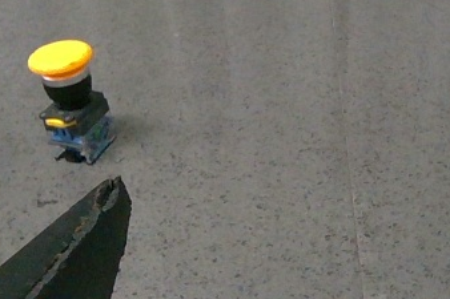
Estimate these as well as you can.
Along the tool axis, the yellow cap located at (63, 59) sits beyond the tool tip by 21.1 cm.
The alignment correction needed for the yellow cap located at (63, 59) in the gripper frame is 14.5 cm left and 8.7 cm down.
